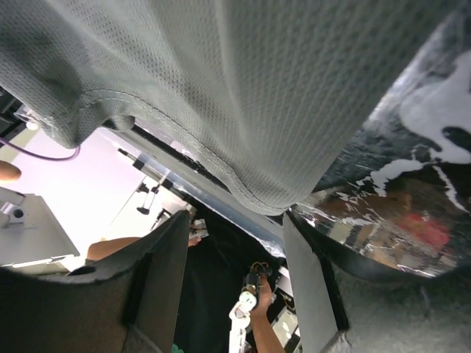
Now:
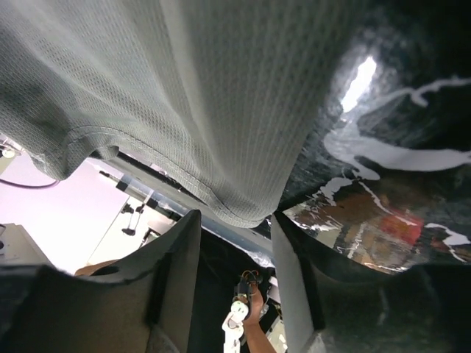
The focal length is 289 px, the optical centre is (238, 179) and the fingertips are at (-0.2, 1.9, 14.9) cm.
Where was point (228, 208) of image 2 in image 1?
[250, 192]
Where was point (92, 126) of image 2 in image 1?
[106, 90]
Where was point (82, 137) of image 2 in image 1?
[95, 102]
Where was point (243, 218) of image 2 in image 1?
[266, 204]
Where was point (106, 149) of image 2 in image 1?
[121, 119]
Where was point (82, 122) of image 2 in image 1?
[95, 85]
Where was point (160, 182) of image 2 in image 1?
[177, 161]
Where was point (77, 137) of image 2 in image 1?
[90, 101]
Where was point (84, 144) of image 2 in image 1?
[97, 110]
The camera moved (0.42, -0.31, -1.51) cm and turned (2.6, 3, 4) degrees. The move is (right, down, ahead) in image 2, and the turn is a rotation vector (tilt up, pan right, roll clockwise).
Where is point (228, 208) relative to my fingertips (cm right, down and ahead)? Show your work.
Same point in image 1: (250, 192)
Lens distortion: small
Without the rotation = (250, 192) rotated by (-2.6, -3, -4) degrees = (236, 205)
Shift in x = 236 - 228 = 8 px, too small to triangulate
Depth by eye ~ 13.1 cm
Right of the camera = (x - centre x) * depth / focal length = (228 - 238) * 13.1 / 289 = -0.5 cm
Down from the camera = (y - centre y) * depth / focal length = (208 - 179) * 13.1 / 289 = 1.3 cm
Offset = (right, down, depth) - fingertips = (-0.5, 1.3, 13.1) - (-0.2, 1.9, 14.9) = (-0.3, -0.6, -1.8) cm
Is that point where the fingertips would close? maybe
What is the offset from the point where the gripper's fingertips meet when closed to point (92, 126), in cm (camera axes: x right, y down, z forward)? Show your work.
Same point in image 1: (106, 90)
Lens distortion: small
Without the rotation = (106, 90) rotated by (-2.6, -3, -4) degrees = (83, 112)
Shift in y = 112 - 126 = -14 px
Pixels from centre = 112 - 179 = -67 px
Depth = (focal length * move down - pixels from centre * move ahead) / shift = (289 * (-0.31) - (-67) * (-1.51)) / (-14) = (-89.59 - 101.17) / (-14) = -190.76 / (-14) = 13.6 cm
Right of the camera = (x - centre x) * depth / focal length = (92 - 238) * 13.6 / 289 = -6.9 cm
Down from the camera = (y - centre y) * depth / focal length = (126 - 179) * 13.6 / 289 = -2.5 cm
Offset = (right, down, depth) - fingertips = (-6.9, -2.5, 13.6) - (-0.2, 1.9, 14.9) = (-6.7, -4.4, -1.3) cm
Is that point where the fingertips would close? no
